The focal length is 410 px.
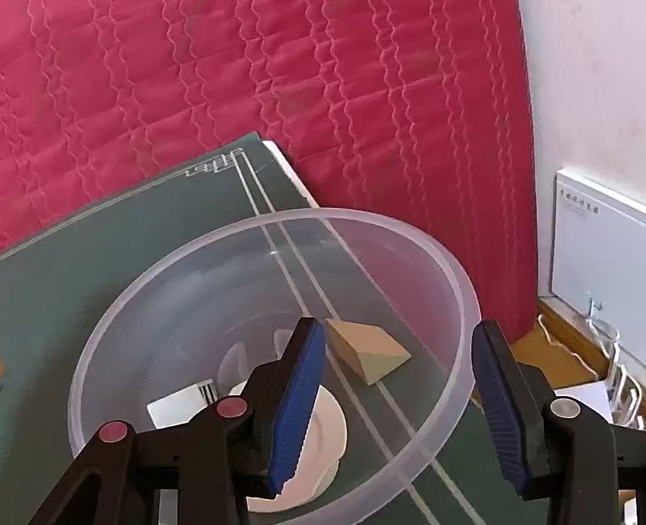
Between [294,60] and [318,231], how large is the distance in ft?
1.235

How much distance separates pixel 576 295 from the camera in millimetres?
786

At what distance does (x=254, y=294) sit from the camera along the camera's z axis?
0.280 m

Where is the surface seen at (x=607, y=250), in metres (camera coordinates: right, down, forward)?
(0.531, -0.011, 0.645)

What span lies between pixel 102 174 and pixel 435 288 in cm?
53.2

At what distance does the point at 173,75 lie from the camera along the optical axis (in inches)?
20.11

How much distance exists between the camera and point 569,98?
602mm

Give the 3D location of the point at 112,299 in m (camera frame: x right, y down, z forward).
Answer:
(-0.185, 0.035, 0.328)

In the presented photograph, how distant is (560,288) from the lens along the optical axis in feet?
2.739

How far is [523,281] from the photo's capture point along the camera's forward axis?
0.893 m

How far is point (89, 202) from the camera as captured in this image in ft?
1.817

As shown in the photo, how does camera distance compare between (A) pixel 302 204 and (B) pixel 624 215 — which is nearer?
(A) pixel 302 204

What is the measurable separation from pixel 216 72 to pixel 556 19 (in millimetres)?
573

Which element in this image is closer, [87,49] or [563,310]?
[87,49]

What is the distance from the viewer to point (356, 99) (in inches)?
23.32

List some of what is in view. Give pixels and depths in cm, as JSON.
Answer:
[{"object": "tan wedge", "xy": [371, 346], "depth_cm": 19.1}, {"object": "white panel", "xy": [634, 269], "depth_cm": 58.5}, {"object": "disc", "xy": [327, 436], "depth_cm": 15.5}, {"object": "bowl", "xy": [181, 277], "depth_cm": 27.8}]

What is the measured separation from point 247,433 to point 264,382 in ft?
0.053

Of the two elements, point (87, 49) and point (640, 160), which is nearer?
point (87, 49)
